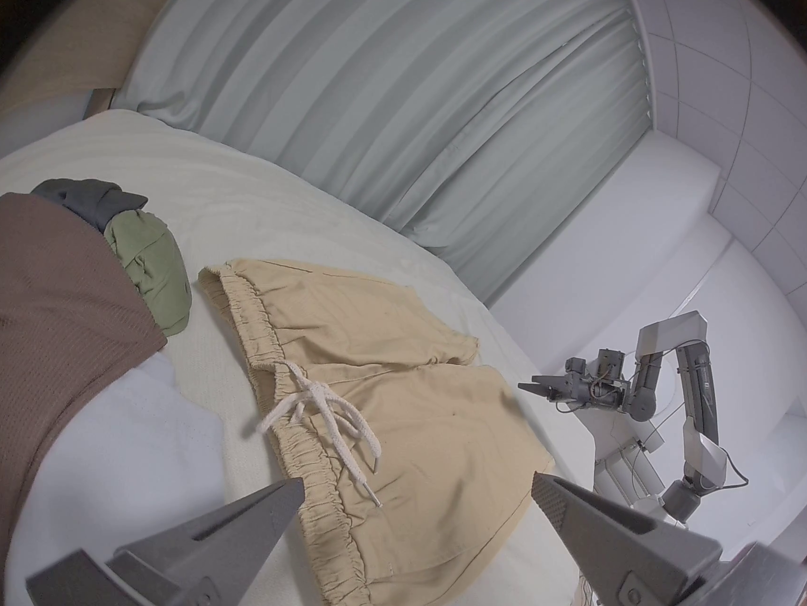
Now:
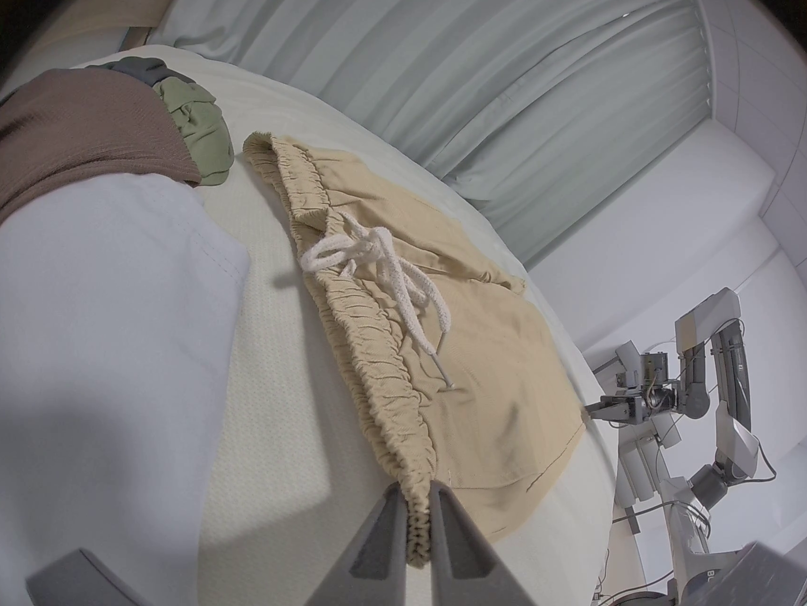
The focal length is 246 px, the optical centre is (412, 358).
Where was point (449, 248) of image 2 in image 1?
[392, 351]
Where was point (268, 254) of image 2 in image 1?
[235, 408]
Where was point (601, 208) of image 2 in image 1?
[555, 236]
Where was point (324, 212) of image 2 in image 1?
[273, 365]
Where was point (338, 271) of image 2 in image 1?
[289, 417]
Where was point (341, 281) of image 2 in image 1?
[290, 428]
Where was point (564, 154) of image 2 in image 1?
[513, 192]
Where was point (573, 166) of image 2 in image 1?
[523, 202]
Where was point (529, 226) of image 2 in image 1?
[487, 263]
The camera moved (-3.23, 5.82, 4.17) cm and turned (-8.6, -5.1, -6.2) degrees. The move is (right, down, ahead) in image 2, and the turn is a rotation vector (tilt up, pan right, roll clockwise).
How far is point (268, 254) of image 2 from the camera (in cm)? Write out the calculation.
Same point in image 1: (235, 408)
Lens distortion: too large to triangulate
Estimated depth ≈ 12.4 cm
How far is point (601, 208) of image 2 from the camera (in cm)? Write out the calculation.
Same point in image 1: (555, 236)
Lens distortion: too large to triangulate
Estimated depth ≈ 156.0 cm
